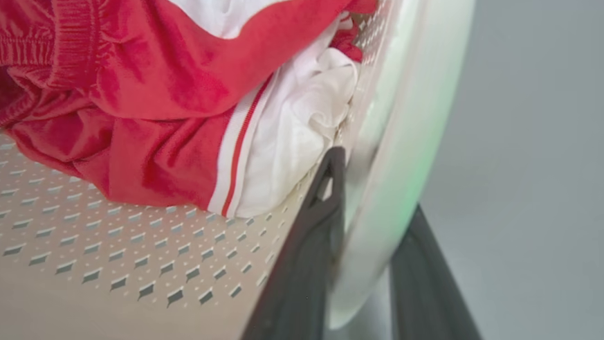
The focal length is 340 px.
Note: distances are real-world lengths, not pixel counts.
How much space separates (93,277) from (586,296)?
0.33 meters

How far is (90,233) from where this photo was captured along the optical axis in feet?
0.67

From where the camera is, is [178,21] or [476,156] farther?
[476,156]

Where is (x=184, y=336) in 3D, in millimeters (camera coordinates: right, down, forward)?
(-50, 71, 161)

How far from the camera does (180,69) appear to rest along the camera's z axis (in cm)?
18.0

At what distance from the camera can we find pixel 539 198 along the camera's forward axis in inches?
9.45

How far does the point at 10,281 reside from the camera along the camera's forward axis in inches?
7.02

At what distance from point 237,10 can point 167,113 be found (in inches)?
2.49

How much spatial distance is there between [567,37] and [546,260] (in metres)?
0.17

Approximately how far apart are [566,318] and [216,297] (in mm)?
260

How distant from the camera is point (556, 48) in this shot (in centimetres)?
22.9

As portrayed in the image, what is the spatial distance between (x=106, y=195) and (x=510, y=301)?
0.953ft

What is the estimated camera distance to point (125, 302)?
177 mm

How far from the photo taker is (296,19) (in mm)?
158

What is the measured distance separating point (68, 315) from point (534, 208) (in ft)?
0.95

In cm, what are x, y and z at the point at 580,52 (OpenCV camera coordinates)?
(21.2, -8.9, 22.6)

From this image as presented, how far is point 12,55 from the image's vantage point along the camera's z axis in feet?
0.64

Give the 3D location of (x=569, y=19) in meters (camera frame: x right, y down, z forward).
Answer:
(0.205, -0.115, 0.226)

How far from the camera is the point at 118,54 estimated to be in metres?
0.18

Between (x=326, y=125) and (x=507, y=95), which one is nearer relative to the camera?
(x=326, y=125)
